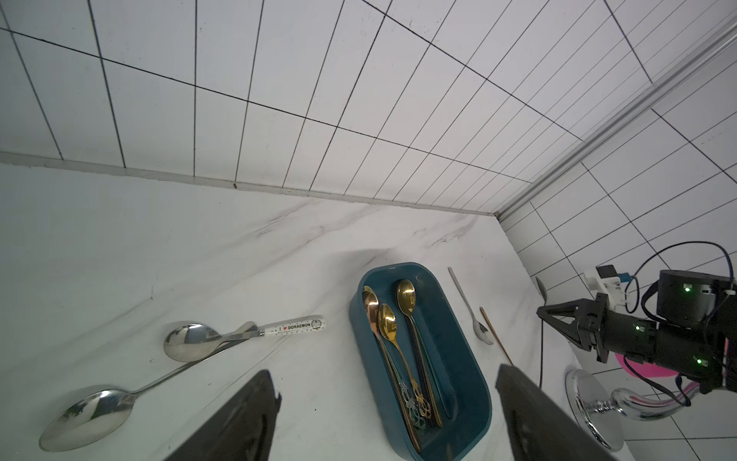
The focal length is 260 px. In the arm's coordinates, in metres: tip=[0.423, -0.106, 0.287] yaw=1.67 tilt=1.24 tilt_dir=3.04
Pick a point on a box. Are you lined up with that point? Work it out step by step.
Box: at (355, 320)
Spot straight below the gripper: (252, 440)
Error right in the image ≈ 0.097 m
Error up in the image ≈ 0.133 m
Image right, in the arm's axes = (cos(yaw), sin(yaw)) = (cos(1.67), sin(1.67)) = (-0.099, 0.995)
Image up, in the arm's axes = (-sin(yaw), cos(yaw)) = (-0.995, -0.099)
Move = error right * image right + error up * image up = 0.097 * (-0.099, 0.995) + 0.133 * (-0.995, -0.099) = (-0.142, 0.083) m
Target = tip + move = (0.423, -0.106) + (-0.142, 0.083) = (0.281, -0.023) m
Length of the move = sqrt((-0.142)^2 + 0.083^2) = 0.164 m
Lined up (within 0.02 m)? 0.164 >= 0.02, so no
